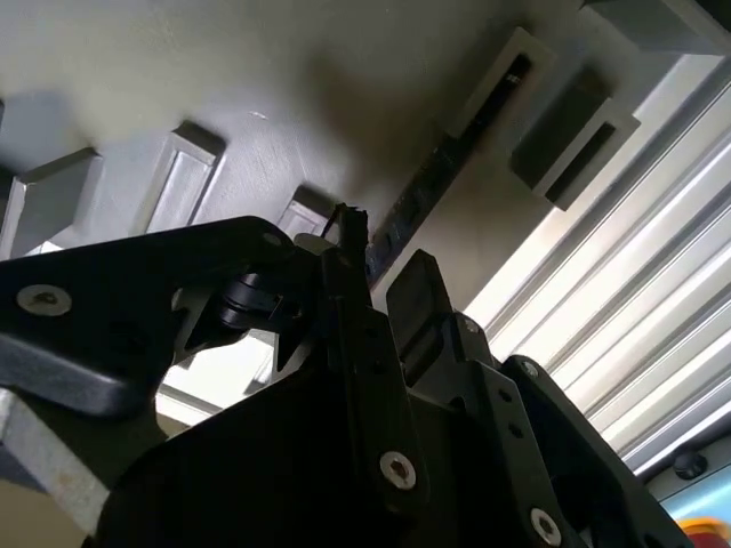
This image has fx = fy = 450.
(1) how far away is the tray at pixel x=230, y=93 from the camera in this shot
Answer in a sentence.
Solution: The camera sees the tray at pixel x=230, y=93 at a depth of 0.155 meters.
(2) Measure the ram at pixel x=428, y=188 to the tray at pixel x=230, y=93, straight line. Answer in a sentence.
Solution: Going straight from the ram at pixel x=428, y=188 to the tray at pixel x=230, y=93 covers 0.076 meters.
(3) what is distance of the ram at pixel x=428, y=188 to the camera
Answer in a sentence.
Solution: The distance between the lens and the ram at pixel x=428, y=188 is 0.157 meters.
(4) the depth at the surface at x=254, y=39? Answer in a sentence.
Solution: The photo places the surface at x=254, y=39 at a depth of 0.147 meters.
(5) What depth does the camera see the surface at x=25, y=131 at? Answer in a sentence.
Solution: The depth at the surface at x=25, y=131 is 0.161 meters.
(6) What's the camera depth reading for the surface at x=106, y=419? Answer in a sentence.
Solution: By my estimate, the surface at x=106, y=419 is 0.063 meters from the camera.
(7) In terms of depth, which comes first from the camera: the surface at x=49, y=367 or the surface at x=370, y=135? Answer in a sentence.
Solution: Looking at the surface at x=49, y=367 and the surface at x=370, y=135, the camera sits closer to the surface at x=49, y=367.
